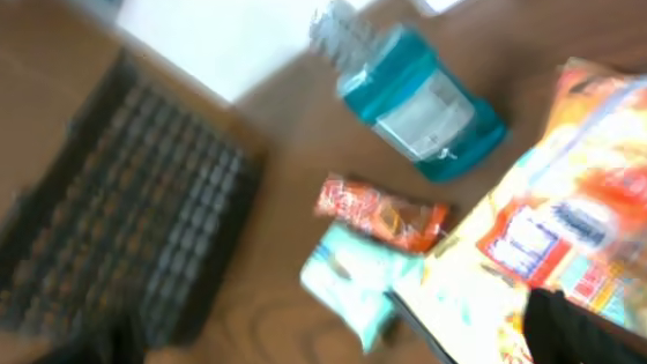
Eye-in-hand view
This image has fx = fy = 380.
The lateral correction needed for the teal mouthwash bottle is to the right.
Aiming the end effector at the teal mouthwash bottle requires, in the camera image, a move up.
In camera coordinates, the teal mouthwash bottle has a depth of 26 cm.
